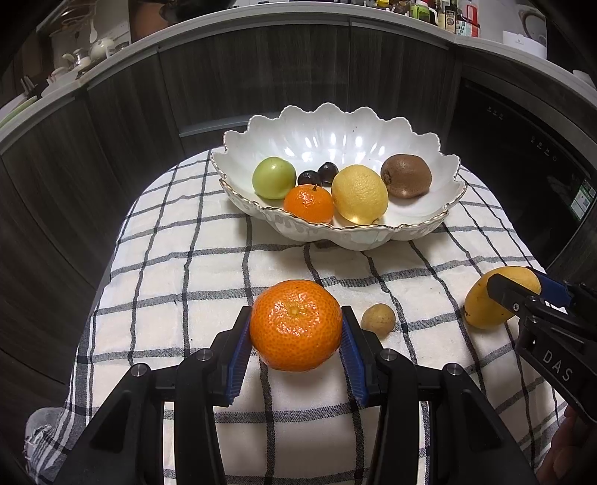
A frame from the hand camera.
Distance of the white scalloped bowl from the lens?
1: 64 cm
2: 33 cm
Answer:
2
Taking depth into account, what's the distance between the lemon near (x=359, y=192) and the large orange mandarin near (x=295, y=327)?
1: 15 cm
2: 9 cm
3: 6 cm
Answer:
1
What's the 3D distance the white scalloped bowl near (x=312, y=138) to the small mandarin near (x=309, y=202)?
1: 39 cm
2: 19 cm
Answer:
2
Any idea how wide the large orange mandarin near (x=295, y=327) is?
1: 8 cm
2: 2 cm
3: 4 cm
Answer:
3
